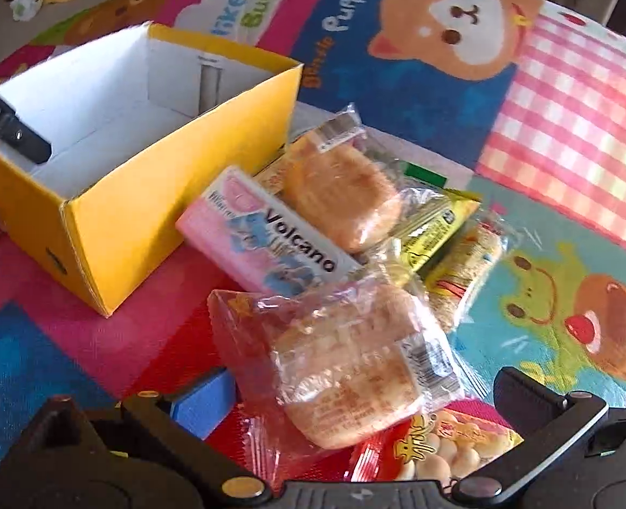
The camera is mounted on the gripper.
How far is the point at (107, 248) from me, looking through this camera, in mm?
The depth is 168 mm.
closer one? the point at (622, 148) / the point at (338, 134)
The point at (338, 134), it seems.
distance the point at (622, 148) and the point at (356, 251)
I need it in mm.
Just about 267 mm.
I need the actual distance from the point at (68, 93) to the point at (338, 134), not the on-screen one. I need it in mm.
Roughly 199 mm in a straight line.
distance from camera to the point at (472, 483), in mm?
53 mm from the camera.
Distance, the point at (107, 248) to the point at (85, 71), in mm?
About 168 mm apart.
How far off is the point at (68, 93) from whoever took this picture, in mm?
235 mm or so.
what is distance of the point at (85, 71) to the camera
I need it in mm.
It's about 240 mm away.
